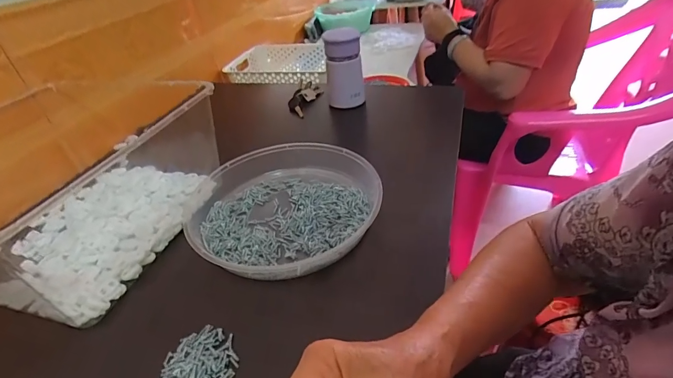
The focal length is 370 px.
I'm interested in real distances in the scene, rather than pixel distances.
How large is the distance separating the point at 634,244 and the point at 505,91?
2.429 ft

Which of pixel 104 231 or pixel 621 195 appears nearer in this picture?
pixel 621 195

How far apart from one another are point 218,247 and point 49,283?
18.3cm

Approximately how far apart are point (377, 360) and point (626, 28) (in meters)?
1.377

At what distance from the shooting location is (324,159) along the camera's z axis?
1.761 feet

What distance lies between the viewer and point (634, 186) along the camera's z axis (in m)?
0.247

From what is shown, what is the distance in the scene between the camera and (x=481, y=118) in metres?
1.005

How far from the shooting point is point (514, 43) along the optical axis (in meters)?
0.875

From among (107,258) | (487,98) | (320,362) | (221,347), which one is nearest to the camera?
(320,362)

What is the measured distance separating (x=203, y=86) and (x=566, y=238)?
0.436 m

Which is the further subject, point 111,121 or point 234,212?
point 111,121

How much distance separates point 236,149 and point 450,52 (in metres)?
0.662

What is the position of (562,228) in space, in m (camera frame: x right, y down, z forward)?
(0.185, 0.032, 0.302)

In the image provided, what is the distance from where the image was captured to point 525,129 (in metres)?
0.867

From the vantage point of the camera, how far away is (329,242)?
1.376ft

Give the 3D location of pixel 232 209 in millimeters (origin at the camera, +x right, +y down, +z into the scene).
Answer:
(-138, 27, 488)

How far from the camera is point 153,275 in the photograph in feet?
1.364

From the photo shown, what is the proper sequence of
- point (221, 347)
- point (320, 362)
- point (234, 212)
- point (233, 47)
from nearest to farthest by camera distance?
point (320, 362)
point (221, 347)
point (234, 212)
point (233, 47)

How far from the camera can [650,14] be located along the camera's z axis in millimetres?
1045

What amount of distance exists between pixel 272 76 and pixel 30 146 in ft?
1.740

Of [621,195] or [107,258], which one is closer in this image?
[621,195]

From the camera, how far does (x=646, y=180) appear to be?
0.238 metres

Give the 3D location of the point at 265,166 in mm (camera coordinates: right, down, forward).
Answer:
(-105, -33, 546)
